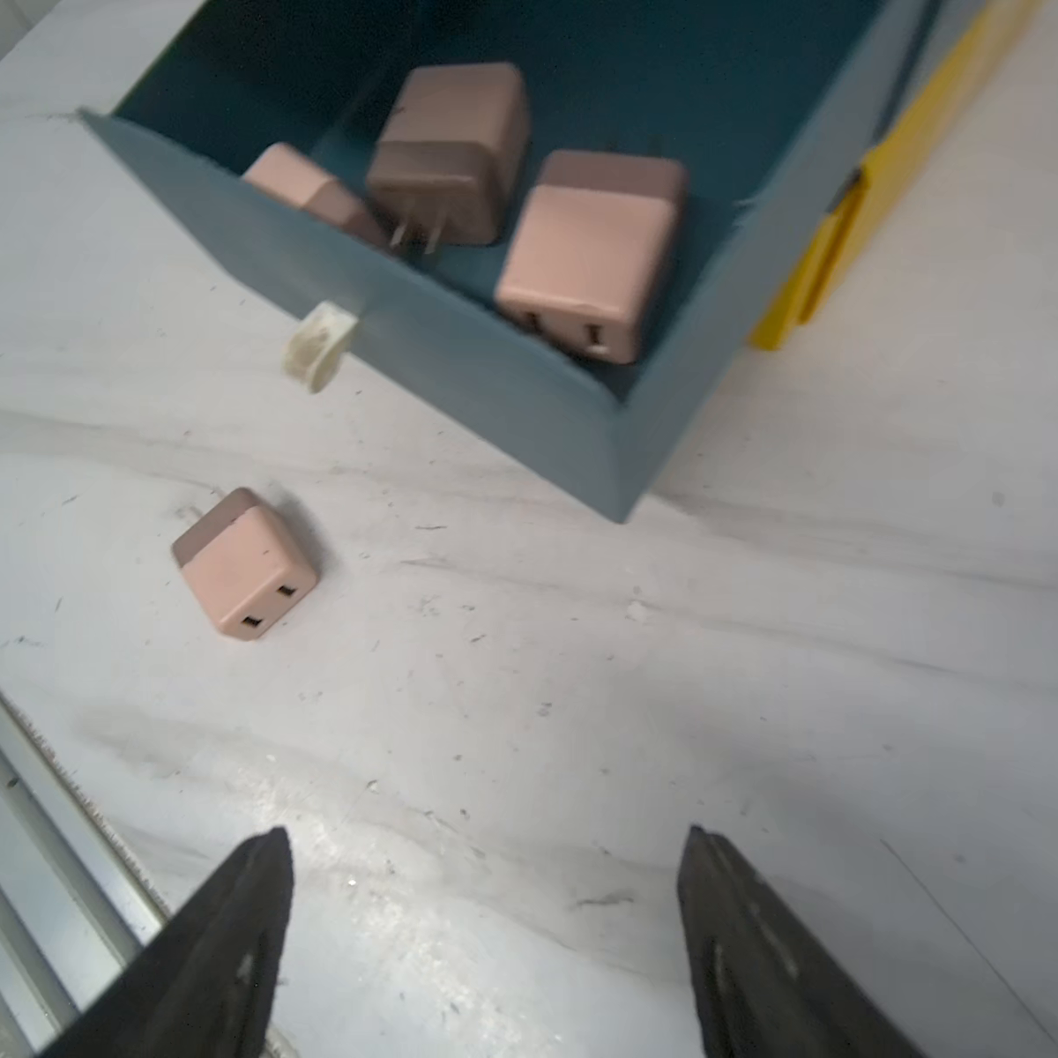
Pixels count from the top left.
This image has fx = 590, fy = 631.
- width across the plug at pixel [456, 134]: 1.7 inches
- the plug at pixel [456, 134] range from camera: 6.9 inches
